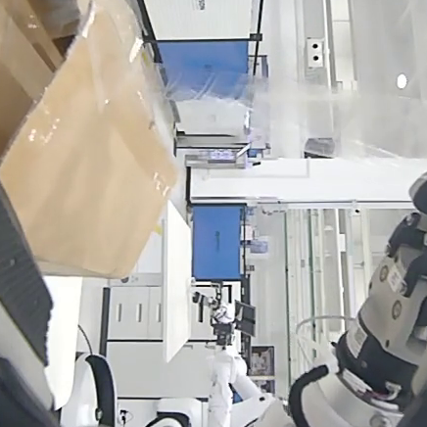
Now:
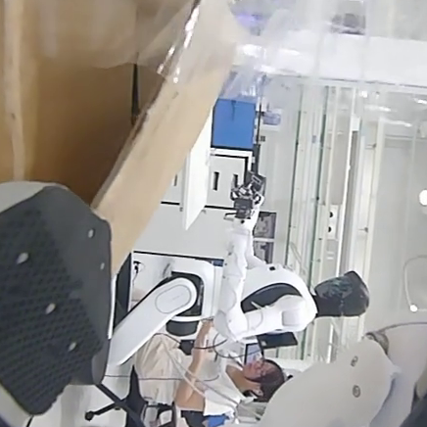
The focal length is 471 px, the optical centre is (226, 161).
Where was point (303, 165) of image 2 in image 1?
[295, 291]
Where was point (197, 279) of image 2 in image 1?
[184, 418]
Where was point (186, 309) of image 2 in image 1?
out of view
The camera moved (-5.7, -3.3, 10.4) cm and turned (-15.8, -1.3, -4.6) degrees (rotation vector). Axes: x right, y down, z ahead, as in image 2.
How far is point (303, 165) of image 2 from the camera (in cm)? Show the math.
Same point in image 1: (295, 291)
Lens distortion: small
Without the rotation = (295, 291) rotated by (15.8, 1.3, 4.6) degrees = (298, 164)
Parallax in x = 298 - 303 = -5 px, too small to triangulate
Depth ≈ 721.6 cm
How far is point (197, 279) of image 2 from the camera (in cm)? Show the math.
Same point in image 1: (184, 418)
Lens distortion: too large to triangulate
Depth ≈ 205.7 cm
